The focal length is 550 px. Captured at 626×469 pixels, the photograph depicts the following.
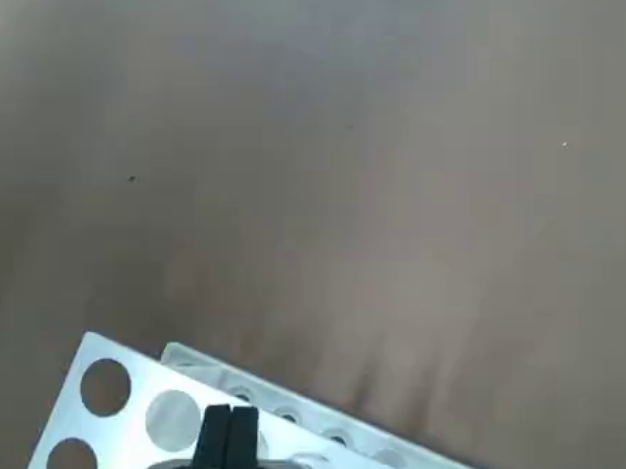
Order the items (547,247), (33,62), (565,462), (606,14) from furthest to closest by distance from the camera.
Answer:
(33,62) → (606,14) → (547,247) → (565,462)

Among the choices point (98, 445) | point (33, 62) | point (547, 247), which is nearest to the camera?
point (98, 445)

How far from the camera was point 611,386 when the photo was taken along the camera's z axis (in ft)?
0.90

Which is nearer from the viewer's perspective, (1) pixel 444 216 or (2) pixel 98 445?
(2) pixel 98 445

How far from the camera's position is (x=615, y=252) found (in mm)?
288

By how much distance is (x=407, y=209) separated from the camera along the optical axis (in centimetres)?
30.7

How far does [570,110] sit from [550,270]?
0.09 m

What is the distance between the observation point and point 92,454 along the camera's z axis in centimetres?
21.2

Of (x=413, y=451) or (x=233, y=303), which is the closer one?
(x=413, y=451)

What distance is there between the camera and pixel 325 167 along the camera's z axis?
32.0cm

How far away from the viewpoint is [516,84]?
12.36 inches

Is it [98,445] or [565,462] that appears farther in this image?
[565,462]

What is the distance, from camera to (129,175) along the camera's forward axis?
1.110 feet

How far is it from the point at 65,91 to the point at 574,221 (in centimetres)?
32.4

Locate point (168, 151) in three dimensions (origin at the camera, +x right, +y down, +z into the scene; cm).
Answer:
(-9.1, -5.2, 33.8)

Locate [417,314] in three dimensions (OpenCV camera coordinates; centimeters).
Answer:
(5.5, 4.2, 29.4)

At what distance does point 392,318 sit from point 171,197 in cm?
15.0

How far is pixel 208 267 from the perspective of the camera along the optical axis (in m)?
0.32

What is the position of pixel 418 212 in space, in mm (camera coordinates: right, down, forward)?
(57, -12, 306)

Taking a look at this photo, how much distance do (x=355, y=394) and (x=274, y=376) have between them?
4.4 centimetres

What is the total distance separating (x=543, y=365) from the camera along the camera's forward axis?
0.919 ft

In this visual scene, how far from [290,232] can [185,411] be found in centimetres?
13.3

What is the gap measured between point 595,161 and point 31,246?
1.096 feet
